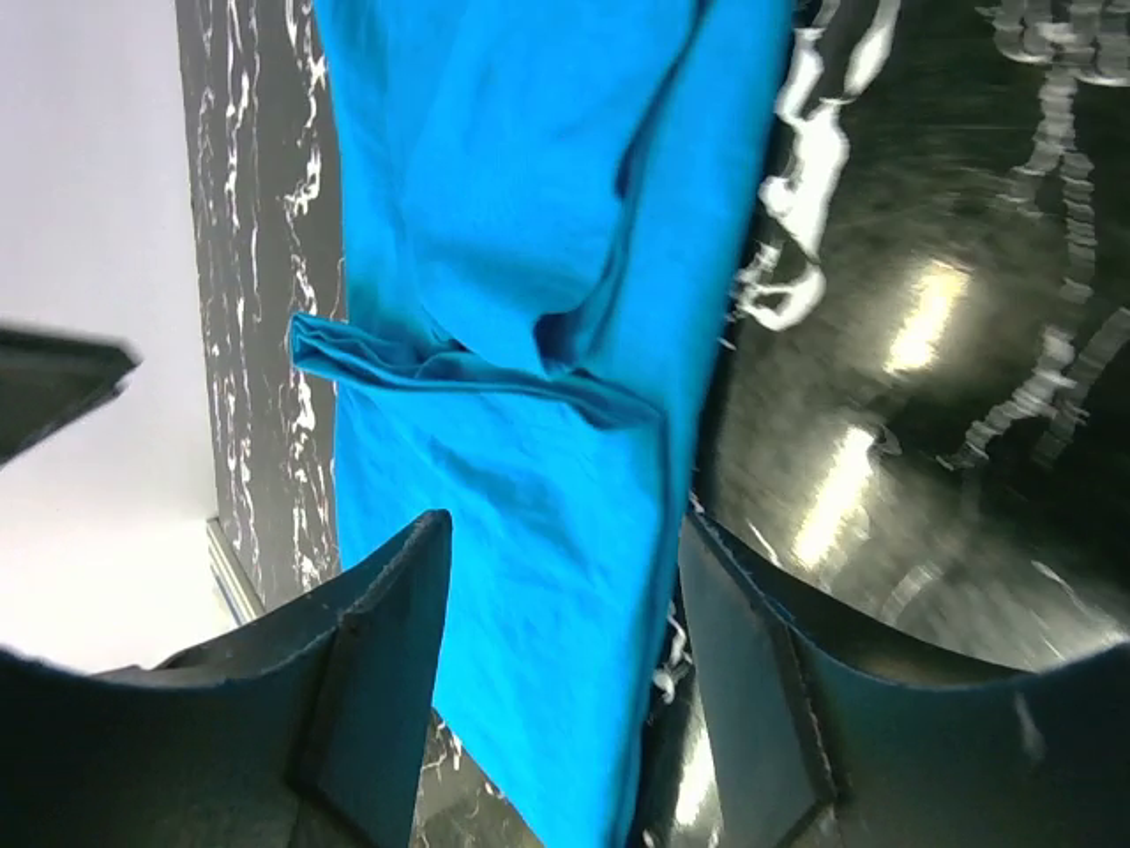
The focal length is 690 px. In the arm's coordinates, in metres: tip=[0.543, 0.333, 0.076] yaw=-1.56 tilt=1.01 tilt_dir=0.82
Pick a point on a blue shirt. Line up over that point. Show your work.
Blue shirt: pixel (512, 212)
Spot straight below the gripper: (740, 465)
Gap right in the picture: about -0.085 m
Gap up in the picture: about 0.070 m
Picture right, in the arm's axes = (cos(yaw), sin(yaw)) = (cos(-1.56), sin(-1.56)) = (0.011, -1.000)
Picture up, in the arm's axes = (-sin(yaw), cos(yaw)) = (1.000, 0.011)
Move = gap right * picture right + gap up * picture up = -0.085 * (0.011, -1.000) + 0.070 * (1.000, 0.011) = (0.069, 0.086) m
New position = tip + move = (0.543, 0.333) + (0.069, 0.086) = (0.612, 0.419) m
Length of the move = sqrt(0.069^2 + 0.086^2) = 0.110 m
Lined up to begin with (within 0.02 m)? 0.110 >= 0.02, so no
